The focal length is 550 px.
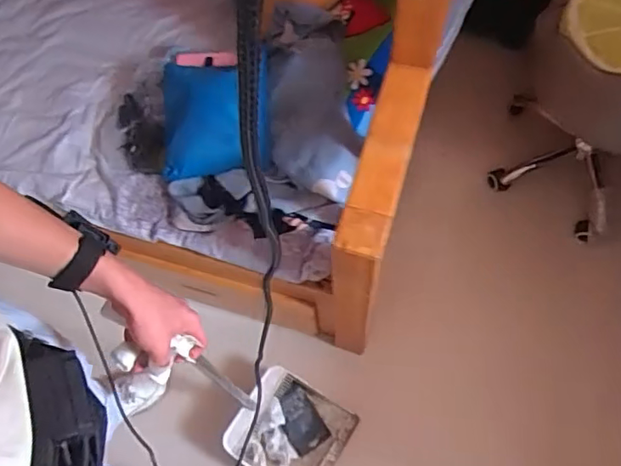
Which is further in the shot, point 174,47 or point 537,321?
point 537,321

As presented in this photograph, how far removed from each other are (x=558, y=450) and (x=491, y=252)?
22.06 inches

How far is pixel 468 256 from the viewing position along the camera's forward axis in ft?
5.382

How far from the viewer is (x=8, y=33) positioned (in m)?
1.382

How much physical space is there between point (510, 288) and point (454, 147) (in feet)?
1.476

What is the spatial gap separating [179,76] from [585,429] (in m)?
1.368

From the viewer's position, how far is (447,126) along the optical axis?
1.685 metres

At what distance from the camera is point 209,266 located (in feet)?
3.854

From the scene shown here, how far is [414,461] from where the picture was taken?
1.491 metres

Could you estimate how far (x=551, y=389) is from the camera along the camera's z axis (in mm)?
1543

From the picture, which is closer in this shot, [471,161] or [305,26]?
[305,26]

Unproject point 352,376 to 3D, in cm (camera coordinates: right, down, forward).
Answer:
(12.6, 43.4, 167.0)

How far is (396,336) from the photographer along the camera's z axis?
171.7cm

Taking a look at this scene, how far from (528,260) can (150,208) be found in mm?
1052

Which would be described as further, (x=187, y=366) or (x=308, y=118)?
(x=187, y=366)

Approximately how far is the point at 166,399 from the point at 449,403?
80.2cm

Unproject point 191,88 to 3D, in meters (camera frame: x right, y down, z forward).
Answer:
(-0.246, -0.298, 1.142)

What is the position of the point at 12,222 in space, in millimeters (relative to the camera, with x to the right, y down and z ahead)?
(-288, -10, 532)

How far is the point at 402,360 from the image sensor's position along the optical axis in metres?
1.692

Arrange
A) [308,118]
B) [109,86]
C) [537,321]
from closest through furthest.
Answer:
[308,118] → [109,86] → [537,321]

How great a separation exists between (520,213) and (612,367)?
0.483 metres

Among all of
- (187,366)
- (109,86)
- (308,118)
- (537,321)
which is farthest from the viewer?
(537,321)

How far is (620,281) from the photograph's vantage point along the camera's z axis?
1495mm
